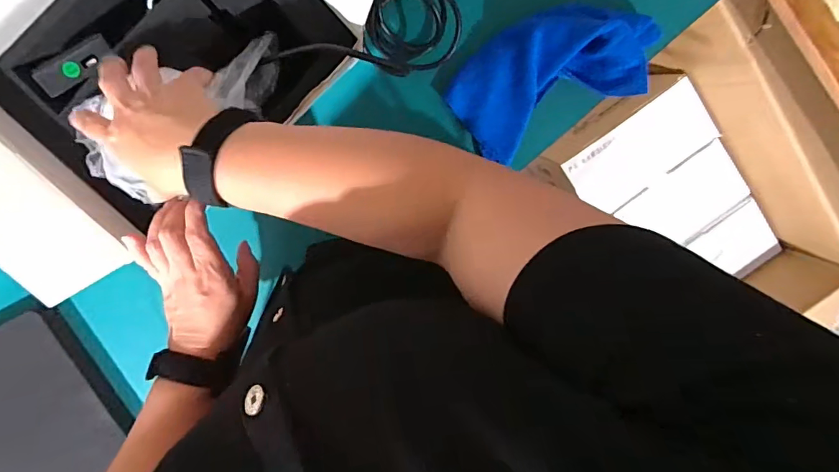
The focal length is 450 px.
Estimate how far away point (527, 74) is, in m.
0.47
